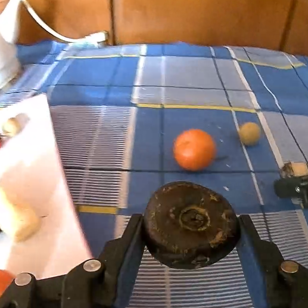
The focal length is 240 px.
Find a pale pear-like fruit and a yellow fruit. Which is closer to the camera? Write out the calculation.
Pale pear-like fruit: pixel (14, 217), depth: about 15.0 cm
Yellow fruit: pixel (248, 133), depth: about 26.9 cm
Depths: 15.0 < 26.9
Closer to the camera: pale pear-like fruit
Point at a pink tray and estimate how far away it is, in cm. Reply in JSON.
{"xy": [63, 181], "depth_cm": 17.7}
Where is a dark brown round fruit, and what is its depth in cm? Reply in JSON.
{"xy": [190, 222], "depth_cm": 10.2}
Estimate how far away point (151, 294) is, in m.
0.155
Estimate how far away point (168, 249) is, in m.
0.094
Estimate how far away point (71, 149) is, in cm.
24.2
